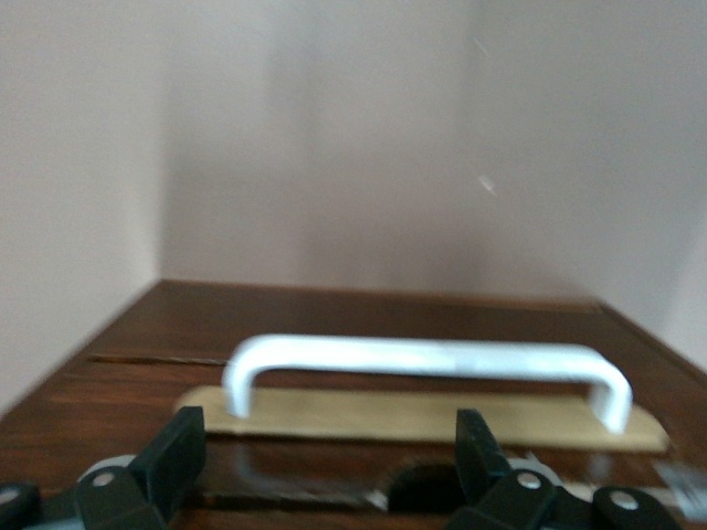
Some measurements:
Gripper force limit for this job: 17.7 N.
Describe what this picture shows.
A blurry close view shows a pale metal handle on a tan plate, mounted on dark brown wood between plain light walls, with black gripper parts at the bottom edge.
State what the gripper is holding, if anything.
The gripper isn't holding anything.
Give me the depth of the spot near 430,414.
approximately 18.2 cm
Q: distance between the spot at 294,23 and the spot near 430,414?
approximately 24.1 cm
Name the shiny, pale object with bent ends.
a metal pull handle
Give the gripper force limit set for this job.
The gripper force limit is 17.7 N.
